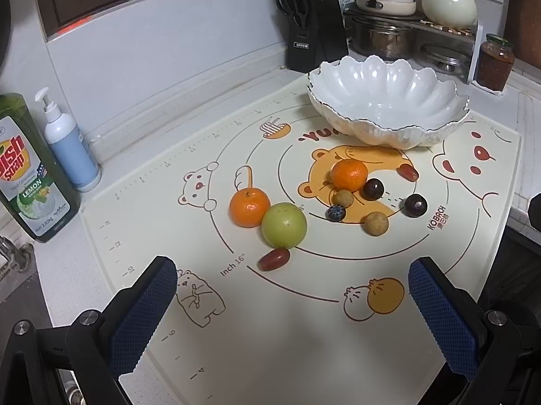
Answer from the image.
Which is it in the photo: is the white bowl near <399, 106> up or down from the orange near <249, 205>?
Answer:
up
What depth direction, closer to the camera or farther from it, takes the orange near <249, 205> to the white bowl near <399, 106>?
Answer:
farther
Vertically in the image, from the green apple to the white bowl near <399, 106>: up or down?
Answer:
up
